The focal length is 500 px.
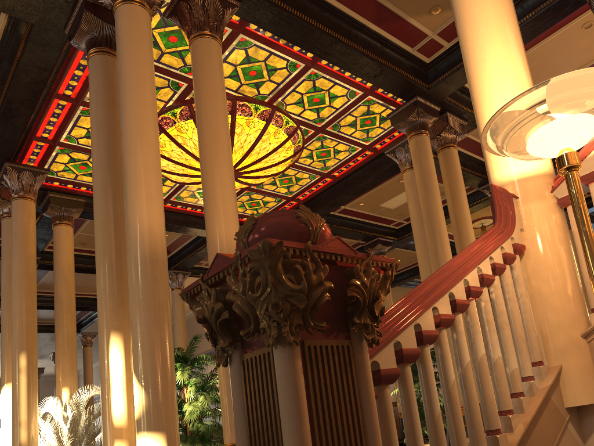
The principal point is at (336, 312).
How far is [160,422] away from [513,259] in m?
3.12

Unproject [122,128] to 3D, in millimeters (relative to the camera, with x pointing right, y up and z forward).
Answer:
(-2072, 1762, 4811)

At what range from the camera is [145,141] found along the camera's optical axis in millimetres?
4760

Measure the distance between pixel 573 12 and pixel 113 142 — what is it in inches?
260

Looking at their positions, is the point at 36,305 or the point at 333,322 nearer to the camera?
the point at 333,322

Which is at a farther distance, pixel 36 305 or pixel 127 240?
pixel 36 305

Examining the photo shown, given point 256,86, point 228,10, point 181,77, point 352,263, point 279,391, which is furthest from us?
point 256,86

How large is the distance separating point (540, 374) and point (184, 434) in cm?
402

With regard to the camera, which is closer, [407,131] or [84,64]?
[84,64]

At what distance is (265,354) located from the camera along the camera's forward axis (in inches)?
52.8

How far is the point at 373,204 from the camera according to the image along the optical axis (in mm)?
12955

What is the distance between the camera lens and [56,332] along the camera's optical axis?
9134mm

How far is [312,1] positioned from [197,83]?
80.1 inches

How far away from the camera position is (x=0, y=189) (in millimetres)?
8869

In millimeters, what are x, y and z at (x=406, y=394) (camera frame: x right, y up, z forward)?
(250, -283, 1765)

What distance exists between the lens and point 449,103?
28.0 ft

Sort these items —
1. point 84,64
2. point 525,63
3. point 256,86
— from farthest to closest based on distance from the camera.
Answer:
point 256,86 → point 84,64 → point 525,63

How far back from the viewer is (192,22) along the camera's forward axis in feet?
18.5

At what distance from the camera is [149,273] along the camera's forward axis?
14.7 ft

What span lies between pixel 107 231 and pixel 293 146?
4.85 m

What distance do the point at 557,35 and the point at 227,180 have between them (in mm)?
5856

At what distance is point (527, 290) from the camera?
2579 millimetres

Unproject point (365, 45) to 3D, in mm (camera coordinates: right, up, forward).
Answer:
(347, 3761, 7087)
